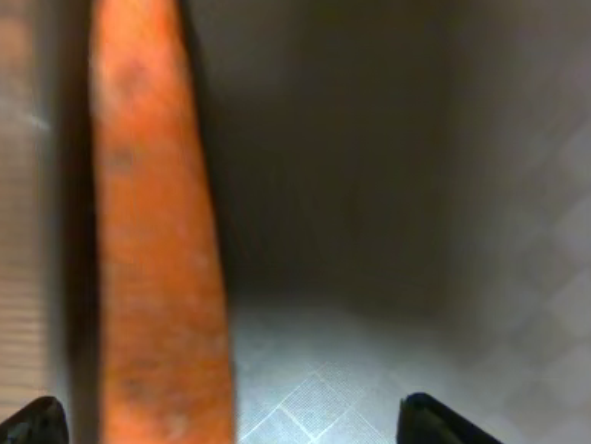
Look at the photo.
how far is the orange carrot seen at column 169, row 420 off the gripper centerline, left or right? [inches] Left: 0.5 in.
